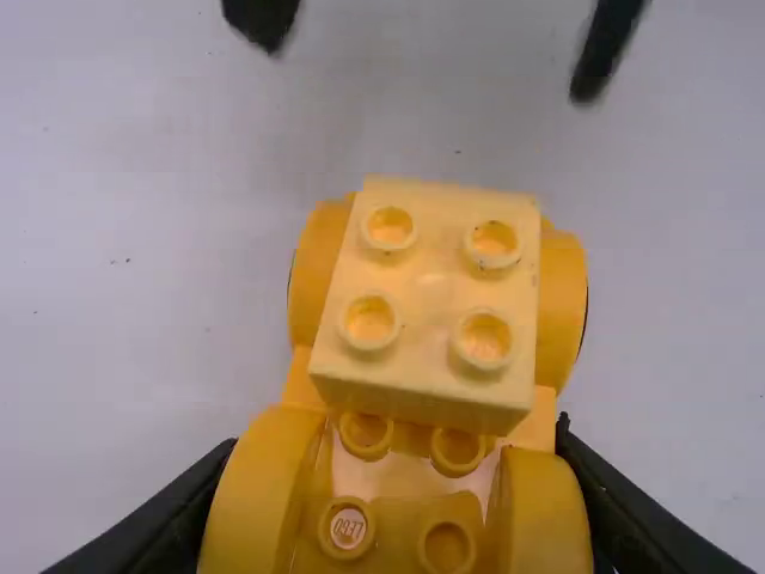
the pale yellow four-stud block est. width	33 mm
